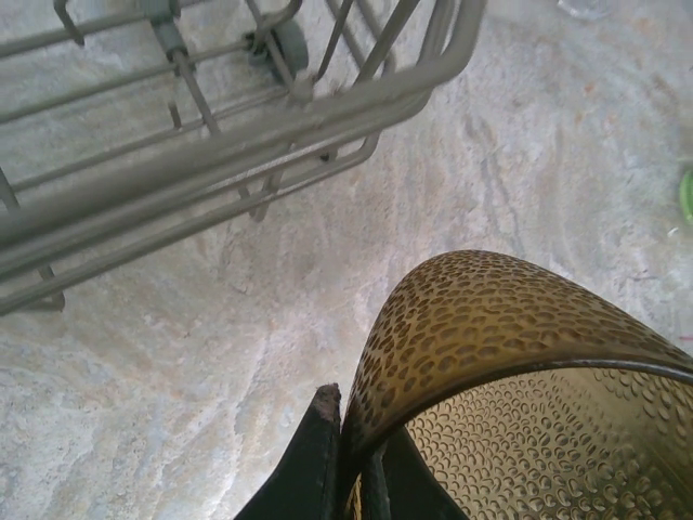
estimated 3D distance, pixel column 518, row 420 to pixel column 43, row 337 (inches): 8.2
depth reading for pixel column 518, row 420 (inches): 4.9
Euclidean pixel column 85, row 405–pixel column 344, row 494 (inches): 7.1
deeper object, pixel column 463, row 288 vs pixel column 524, row 115: pixel column 524, row 115
estimated depth of pixel column 658, row 364 (inches): 2.7
measured depth of pixel column 85, row 405 (inches): 7.9
depth reading for pixel column 43, row 337 (inches): 7.8
pixel column 344, row 494 camera distance (inches): 2.9
